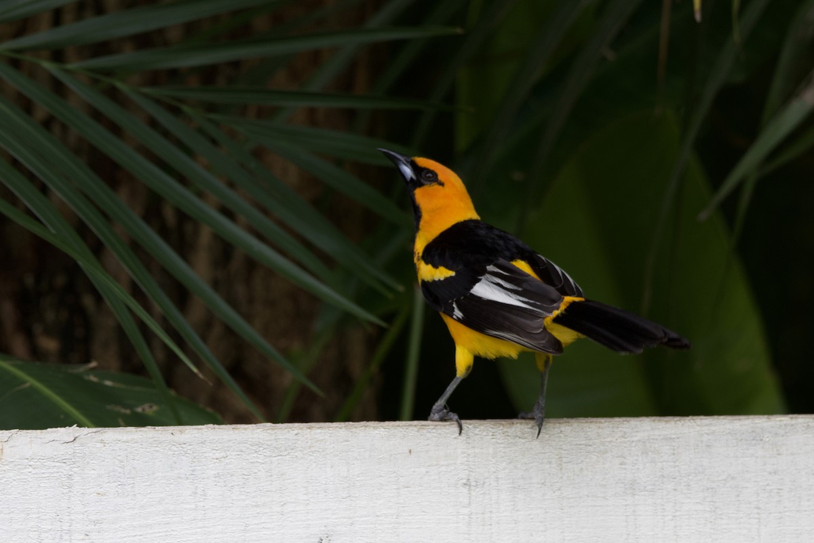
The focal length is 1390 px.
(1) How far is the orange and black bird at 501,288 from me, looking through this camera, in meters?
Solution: Measured from the camera, the orange and black bird at 501,288 is 0.781 meters away.
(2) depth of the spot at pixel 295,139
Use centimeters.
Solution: The spot at pixel 295,139 is at a depth of 96.2 centimeters.
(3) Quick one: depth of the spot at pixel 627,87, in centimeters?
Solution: The camera sees the spot at pixel 627,87 at a depth of 117.1 centimeters.
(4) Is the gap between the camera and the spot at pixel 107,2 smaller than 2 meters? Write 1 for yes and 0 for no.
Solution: 1
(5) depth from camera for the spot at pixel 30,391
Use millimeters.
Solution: From where the picture was taken, the spot at pixel 30,391 is about 836 millimeters away.
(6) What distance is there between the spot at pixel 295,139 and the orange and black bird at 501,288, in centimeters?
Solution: The distance of the spot at pixel 295,139 from the orange and black bird at 501,288 is about 24.4 centimeters.
